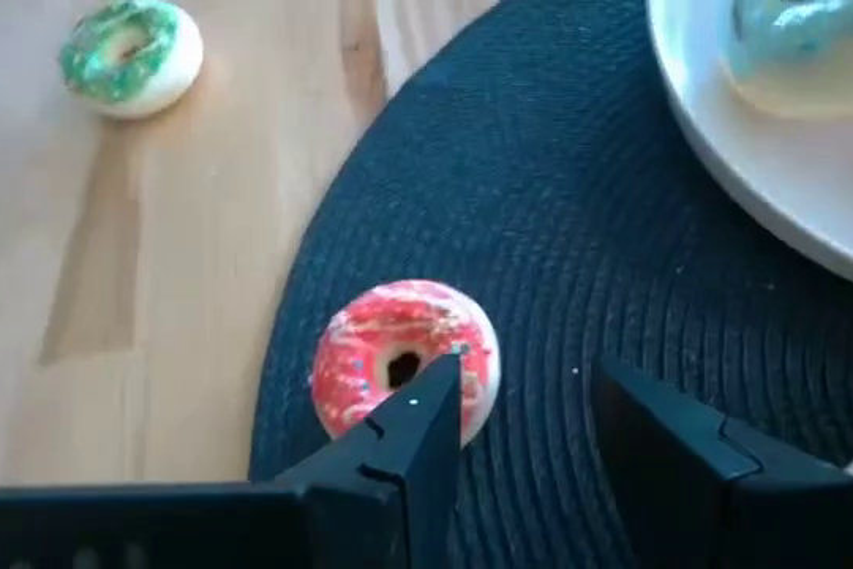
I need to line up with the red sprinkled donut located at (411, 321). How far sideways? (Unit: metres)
0.030 left
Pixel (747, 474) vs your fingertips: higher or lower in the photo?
Lower
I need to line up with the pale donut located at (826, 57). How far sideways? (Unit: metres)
0.070 right
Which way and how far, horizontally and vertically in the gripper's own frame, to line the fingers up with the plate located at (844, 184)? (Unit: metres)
0.091 right, then 0.032 up
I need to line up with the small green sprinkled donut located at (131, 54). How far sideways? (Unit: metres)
0.145 left
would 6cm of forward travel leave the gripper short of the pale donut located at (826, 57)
No
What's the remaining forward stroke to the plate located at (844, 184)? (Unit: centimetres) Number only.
5.0
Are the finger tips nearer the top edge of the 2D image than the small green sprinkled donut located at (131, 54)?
No
